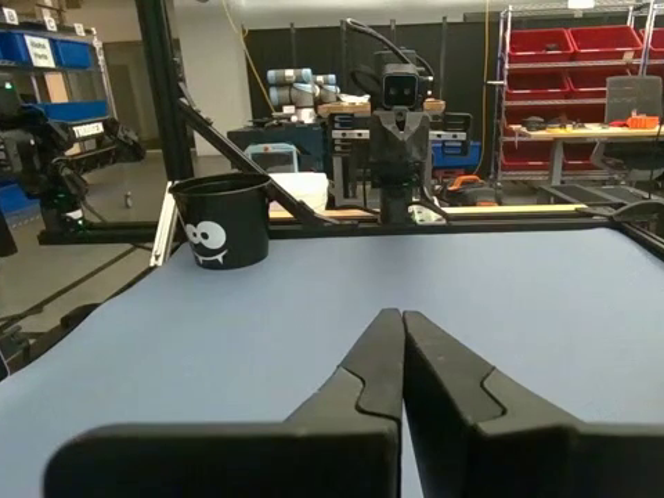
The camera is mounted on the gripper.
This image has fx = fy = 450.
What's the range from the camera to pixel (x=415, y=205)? approximately 76.9 cm
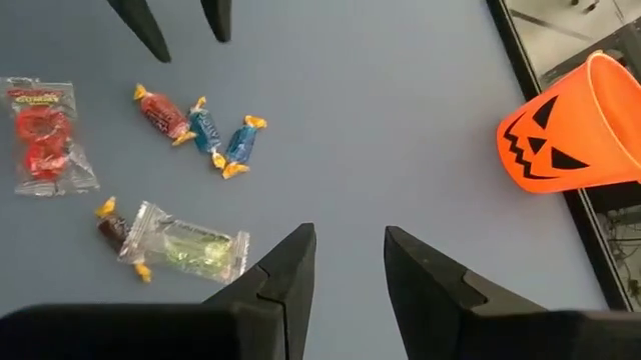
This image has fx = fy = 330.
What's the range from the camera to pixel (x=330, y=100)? approximately 31.3 cm
